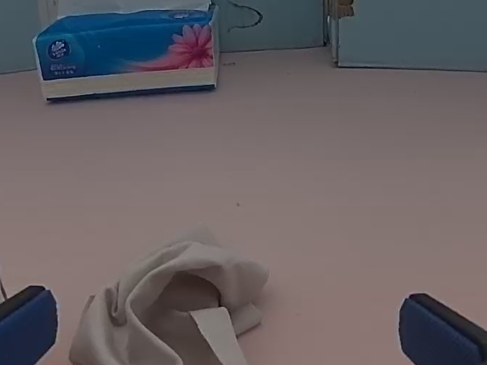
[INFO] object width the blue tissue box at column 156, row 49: 69 mm.
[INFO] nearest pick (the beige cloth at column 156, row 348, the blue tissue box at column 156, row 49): The beige cloth.
